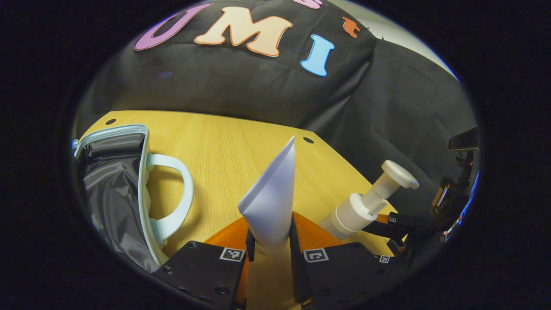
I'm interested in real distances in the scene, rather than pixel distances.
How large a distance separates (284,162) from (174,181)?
0.701 feet

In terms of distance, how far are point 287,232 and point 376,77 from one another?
948mm

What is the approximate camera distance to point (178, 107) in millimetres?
396

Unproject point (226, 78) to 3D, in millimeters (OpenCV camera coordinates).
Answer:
(-174, -319, 395)

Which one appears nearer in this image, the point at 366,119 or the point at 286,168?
the point at 286,168

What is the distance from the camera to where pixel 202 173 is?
0.749 feet

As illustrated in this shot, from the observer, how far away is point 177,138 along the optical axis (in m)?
0.289

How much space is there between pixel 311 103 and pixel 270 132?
0.284m

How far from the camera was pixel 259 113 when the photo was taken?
1.816 feet

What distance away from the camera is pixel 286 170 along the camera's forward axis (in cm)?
7.1

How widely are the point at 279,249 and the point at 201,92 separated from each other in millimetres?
543

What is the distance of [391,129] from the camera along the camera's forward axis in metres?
0.541

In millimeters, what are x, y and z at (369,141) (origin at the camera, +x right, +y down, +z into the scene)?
(481, -89, 578)

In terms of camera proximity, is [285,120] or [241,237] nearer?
[241,237]

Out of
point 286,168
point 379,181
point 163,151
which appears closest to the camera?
point 286,168

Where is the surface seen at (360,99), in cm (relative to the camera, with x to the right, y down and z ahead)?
(46.2, -35.7, 58.7)

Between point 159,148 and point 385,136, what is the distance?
91.7 centimetres

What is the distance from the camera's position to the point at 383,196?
0.395ft

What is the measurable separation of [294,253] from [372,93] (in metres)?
0.846

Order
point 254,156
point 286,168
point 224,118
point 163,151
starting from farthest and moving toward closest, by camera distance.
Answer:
point 224,118 → point 254,156 → point 163,151 → point 286,168

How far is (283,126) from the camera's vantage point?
63.2 centimetres

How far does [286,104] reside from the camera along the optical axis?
570mm

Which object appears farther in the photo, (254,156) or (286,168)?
(254,156)
